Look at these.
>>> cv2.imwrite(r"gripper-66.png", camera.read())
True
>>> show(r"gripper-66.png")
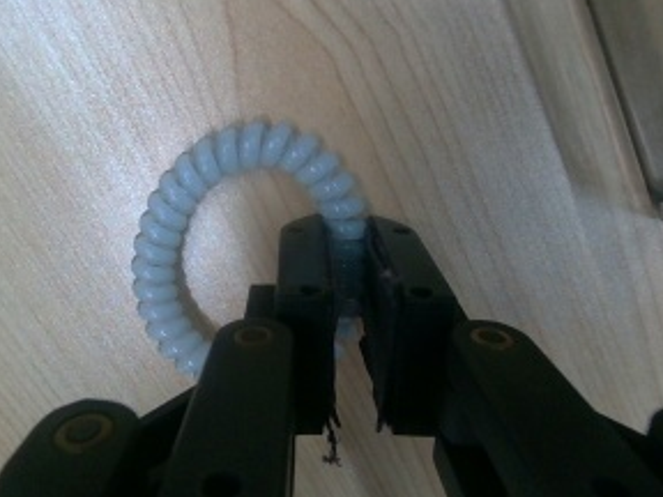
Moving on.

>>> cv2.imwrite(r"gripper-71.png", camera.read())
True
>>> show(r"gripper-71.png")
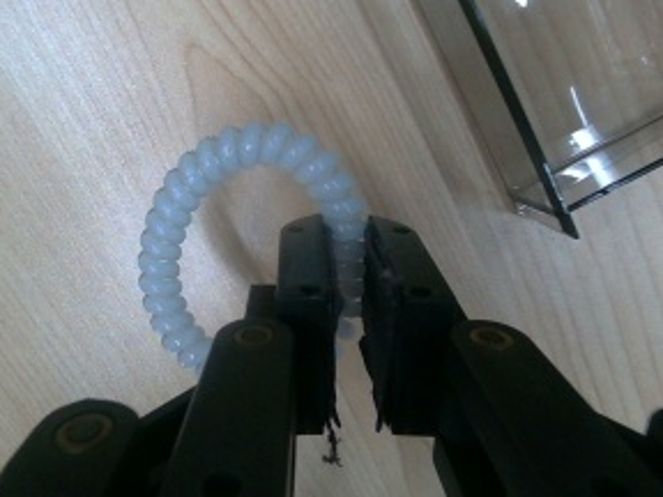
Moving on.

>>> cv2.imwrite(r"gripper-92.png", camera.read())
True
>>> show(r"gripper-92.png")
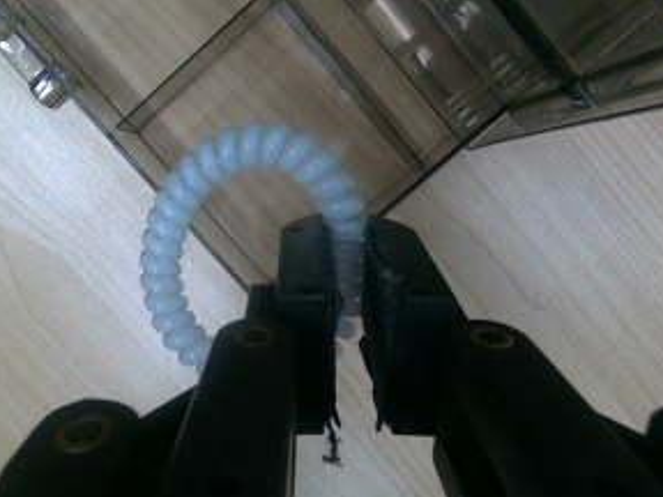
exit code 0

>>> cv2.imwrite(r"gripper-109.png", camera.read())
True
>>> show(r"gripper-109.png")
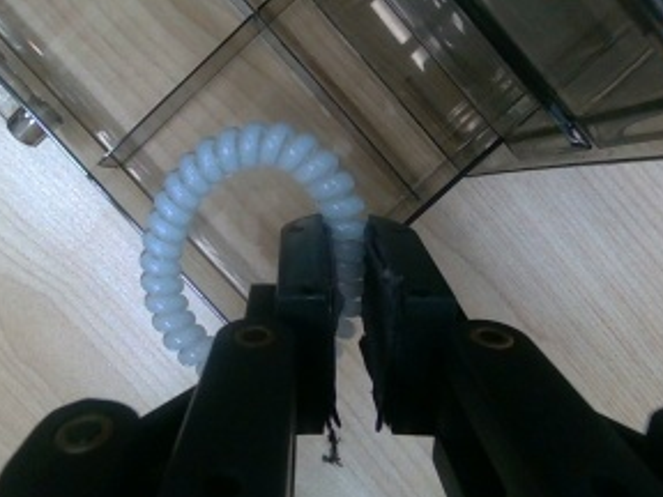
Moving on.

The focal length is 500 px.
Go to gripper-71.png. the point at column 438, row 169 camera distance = 14.3 cm
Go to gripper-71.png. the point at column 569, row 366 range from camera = 16.1 cm
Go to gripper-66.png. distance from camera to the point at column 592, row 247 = 11.5 cm
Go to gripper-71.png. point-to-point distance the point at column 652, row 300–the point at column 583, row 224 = 3.4 cm
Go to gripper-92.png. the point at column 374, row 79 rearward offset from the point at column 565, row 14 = 7.6 cm
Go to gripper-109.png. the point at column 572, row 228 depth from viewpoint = 17.9 cm
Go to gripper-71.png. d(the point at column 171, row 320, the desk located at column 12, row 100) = 8.0 cm
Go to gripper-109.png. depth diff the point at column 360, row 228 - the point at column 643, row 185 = -7.7 cm
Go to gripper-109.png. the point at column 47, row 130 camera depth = 12.9 cm
